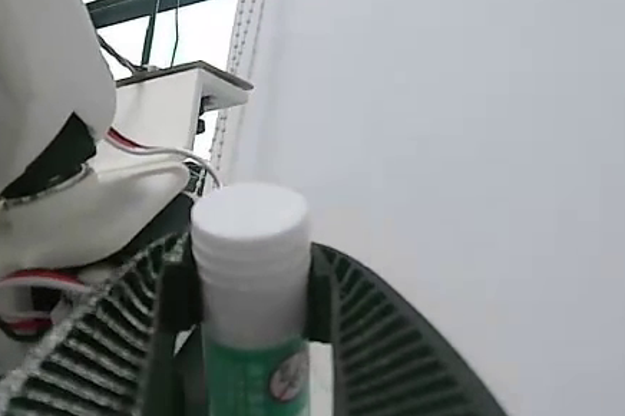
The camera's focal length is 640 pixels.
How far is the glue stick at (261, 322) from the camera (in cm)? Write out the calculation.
Actual size: about 1.8 cm
Edge pixels: (204, 322), (304, 322)
Apparent size = 304 - 204 = 100 px
Distance from the camera = focal length * actual size / apparent size = 640 * 1.8 / 100 = 11.5 cm
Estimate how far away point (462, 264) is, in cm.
49.5
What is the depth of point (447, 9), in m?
0.574
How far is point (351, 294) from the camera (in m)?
0.105
